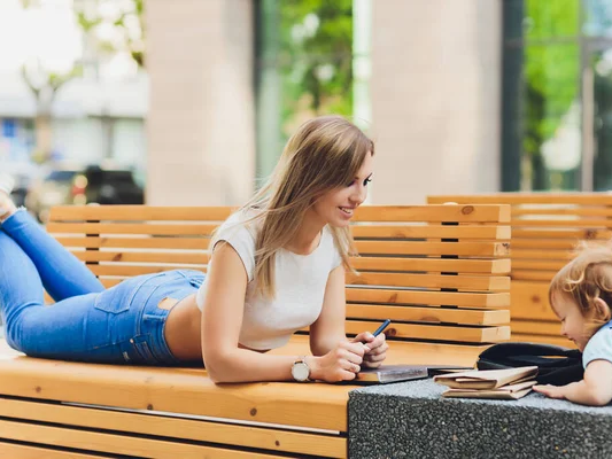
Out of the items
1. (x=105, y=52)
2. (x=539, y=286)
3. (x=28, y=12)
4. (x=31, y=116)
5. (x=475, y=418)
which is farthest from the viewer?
(x=31, y=116)

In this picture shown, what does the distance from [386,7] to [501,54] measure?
139 centimetres

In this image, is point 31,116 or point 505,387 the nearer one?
point 505,387

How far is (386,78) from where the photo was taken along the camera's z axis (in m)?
11.8

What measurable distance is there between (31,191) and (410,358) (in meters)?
26.2

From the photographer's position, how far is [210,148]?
43.5ft

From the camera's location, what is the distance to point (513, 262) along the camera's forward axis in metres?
6.25

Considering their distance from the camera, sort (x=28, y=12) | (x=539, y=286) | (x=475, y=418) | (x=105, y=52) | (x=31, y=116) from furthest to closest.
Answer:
(x=31, y=116)
(x=28, y=12)
(x=105, y=52)
(x=539, y=286)
(x=475, y=418)

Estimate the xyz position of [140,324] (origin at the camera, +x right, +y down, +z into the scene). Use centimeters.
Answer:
(-61, 35, 385)

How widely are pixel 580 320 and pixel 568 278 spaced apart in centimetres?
13

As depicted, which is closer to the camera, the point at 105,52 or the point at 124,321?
the point at 124,321

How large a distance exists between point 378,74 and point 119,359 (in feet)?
27.3

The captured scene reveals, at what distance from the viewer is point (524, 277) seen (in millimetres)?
6186

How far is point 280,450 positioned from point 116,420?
682mm

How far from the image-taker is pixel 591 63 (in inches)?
442

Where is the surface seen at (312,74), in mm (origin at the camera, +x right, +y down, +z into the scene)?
(87, -1968, 13195)

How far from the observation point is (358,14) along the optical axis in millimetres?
12744

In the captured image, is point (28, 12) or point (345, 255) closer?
point (345, 255)

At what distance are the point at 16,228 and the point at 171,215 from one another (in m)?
0.79

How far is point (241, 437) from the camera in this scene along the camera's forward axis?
3362mm

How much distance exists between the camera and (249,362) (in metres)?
3.35

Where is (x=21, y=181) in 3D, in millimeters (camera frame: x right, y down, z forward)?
(-9162, -1533, 33660)

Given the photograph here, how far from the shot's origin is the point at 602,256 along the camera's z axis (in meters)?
2.96
